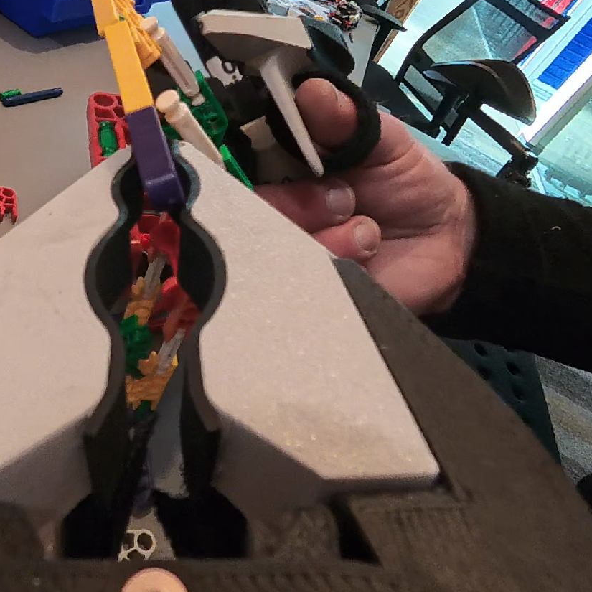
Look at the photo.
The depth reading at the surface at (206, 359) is 79 millimeters.
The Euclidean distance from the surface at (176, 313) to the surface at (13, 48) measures 390 millimeters.
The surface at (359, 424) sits 76 millimeters from the camera.
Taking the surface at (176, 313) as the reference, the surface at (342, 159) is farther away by 81 millimeters.
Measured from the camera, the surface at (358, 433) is 75 millimeters away.
